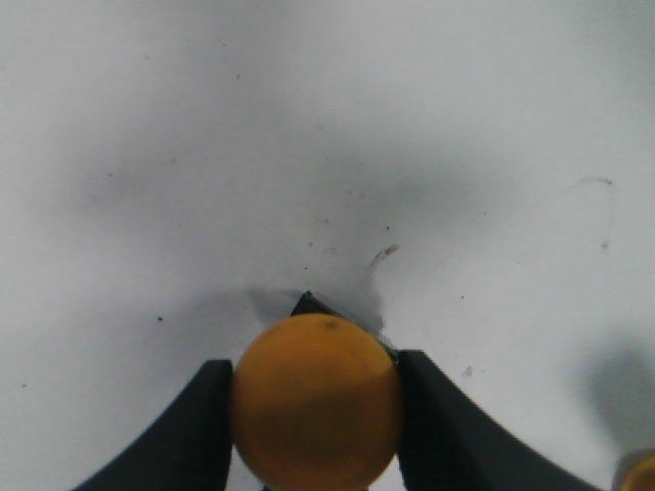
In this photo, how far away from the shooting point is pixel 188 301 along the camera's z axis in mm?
199

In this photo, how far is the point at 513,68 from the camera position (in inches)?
7.54

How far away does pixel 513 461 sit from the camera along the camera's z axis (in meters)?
0.074

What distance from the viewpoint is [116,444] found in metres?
0.202

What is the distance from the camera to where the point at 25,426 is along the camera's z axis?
0.205 m

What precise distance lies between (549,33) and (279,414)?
0.168 m

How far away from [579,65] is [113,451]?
23.4 centimetres

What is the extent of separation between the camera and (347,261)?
196mm

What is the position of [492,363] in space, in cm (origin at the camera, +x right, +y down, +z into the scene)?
(6.2, 5.3, 19.2)

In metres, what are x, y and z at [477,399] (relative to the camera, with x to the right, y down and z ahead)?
(0.057, 0.066, 0.193)

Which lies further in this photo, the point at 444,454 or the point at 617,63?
the point at 617,63

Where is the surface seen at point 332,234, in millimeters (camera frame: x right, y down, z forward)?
(2, 4, 196)

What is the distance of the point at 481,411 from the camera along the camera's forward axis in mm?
89

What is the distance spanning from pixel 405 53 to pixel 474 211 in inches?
2.59

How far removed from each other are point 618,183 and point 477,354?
83mm

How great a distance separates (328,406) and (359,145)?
0.116 metres

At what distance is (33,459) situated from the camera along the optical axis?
0.672 ft

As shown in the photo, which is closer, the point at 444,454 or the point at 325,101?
the point at 444,454

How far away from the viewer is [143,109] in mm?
201

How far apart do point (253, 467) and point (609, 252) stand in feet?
0.500
